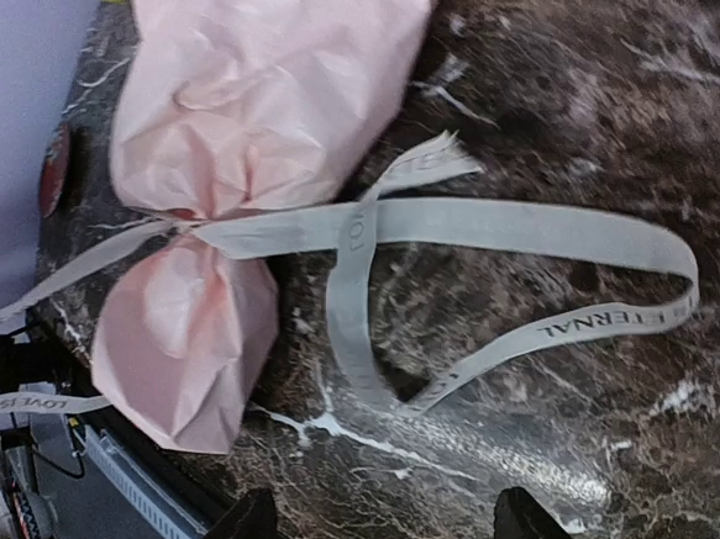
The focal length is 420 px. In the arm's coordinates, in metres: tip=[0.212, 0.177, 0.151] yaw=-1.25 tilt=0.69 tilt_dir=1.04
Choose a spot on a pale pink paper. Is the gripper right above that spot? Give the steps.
Pale pink paper: pixel (256, 101)
Going straight down, the gripper lands at: (508, 407)
Gap right in the image ≈ -0.105 m
Gap up in the image ≈ 0.160 m
Image right, in the arm's axes = (cos(yaw), sin(yaw)) = (cos(-1.25), sin(-1.25)) = (0.315, -0.949)
Image up, in the arm's axes = (-sin(yaw), cos(yaw)) = (0.949, 0.315)
Move = gap right * image right + gap up * image up = -0.105 * (0.315, -0.949) + 0.160 * (0.949, 0.315) = (0.119, 0.150) m
Target = tip + move = (0.212, 0.177) + (0.119, 0.150) = (0.331, 0.327) m
Length of the move = sqrt(0.119^2 + 0.150^2) = 0.191 m
Lined up (within 0.02 m)? 0.191 >= 0.02, so no
